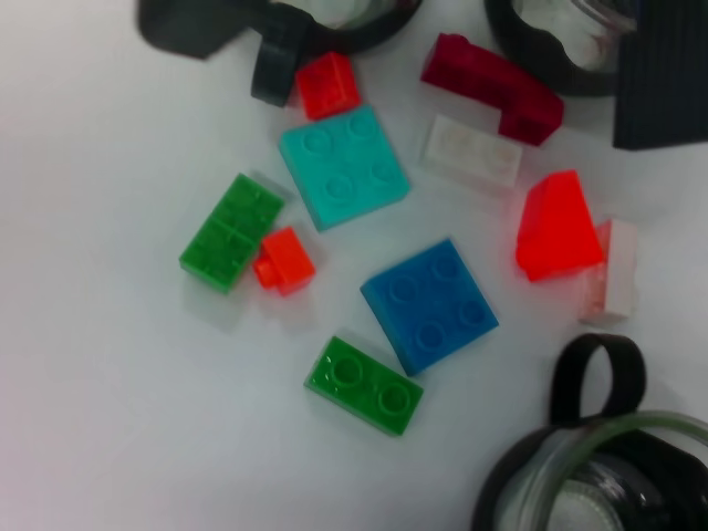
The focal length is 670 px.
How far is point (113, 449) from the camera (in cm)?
18.4
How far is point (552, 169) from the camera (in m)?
0.236
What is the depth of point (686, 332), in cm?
23.2
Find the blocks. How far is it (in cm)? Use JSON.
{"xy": [431, 305], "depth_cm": 20.5}
